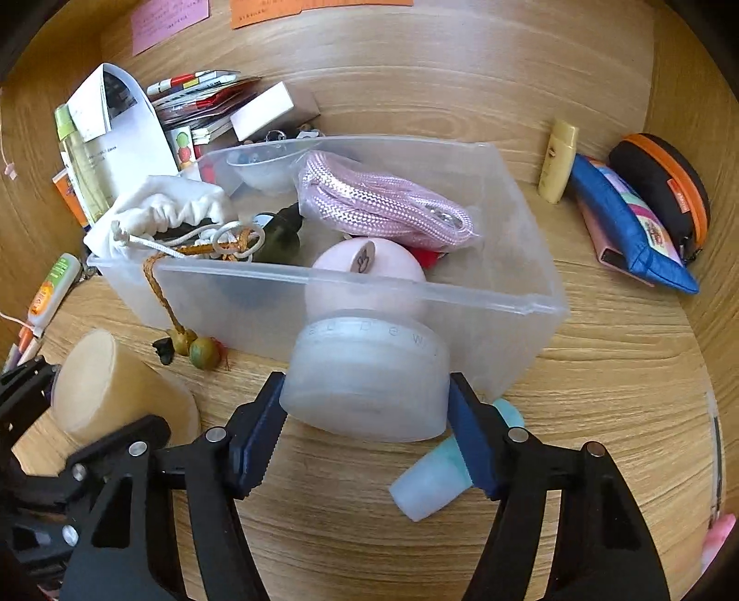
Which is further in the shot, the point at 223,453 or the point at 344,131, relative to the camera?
the point at 344,131

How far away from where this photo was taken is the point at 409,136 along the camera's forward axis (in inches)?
11.28

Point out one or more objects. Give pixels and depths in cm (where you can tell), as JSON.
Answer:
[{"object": "pink rope", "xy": [383, 203]}, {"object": "clear plastic bin", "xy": [522, 296]}, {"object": "blue pouch", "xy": [633, 227]}, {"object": "pink round case", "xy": [366, 263], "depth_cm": 12.4}, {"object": "small yellow tube", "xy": [559, 162], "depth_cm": 22.6}, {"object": "mint green tube", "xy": [439, 476], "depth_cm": 10.1}]

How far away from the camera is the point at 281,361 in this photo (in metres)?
0.16

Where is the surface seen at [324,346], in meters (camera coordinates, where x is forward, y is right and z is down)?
(0.093, -0.013, 0.013)

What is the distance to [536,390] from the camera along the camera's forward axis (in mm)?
135

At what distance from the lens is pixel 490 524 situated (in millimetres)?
92

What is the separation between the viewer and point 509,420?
0.11m

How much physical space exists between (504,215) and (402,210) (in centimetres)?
5.7

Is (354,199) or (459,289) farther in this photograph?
(354,199)

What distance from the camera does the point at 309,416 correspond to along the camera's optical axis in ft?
0.34

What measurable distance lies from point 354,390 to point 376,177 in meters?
0.14

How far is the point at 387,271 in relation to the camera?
12.6 centimetres

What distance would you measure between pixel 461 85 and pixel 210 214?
287 millimetres

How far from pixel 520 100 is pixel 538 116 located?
3.0cm

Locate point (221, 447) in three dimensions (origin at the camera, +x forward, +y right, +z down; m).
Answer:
(0.069, -0.042, 0.041)

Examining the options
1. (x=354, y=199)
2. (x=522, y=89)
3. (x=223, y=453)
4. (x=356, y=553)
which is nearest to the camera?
(x=223, y=453)

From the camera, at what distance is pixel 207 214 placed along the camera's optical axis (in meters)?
0.13
